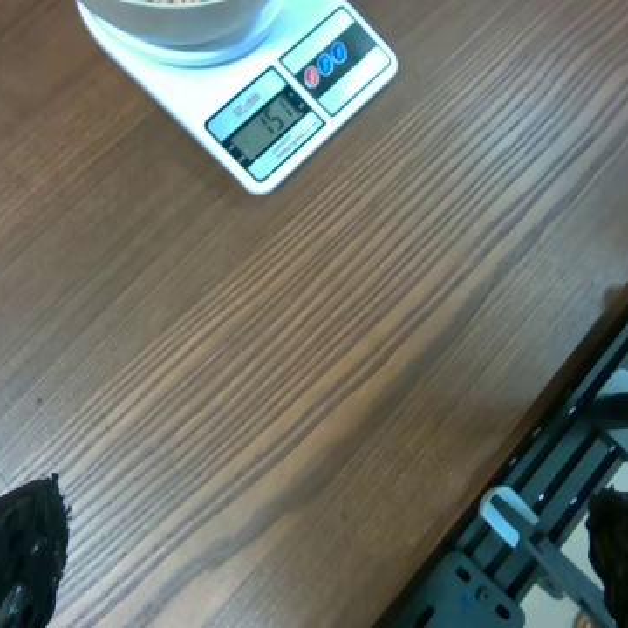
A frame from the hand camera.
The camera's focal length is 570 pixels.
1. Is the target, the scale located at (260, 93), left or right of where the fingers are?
left
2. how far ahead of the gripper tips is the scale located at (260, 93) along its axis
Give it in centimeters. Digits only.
34.5
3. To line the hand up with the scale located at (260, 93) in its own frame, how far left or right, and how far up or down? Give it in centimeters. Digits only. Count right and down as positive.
-5.6, -3.8
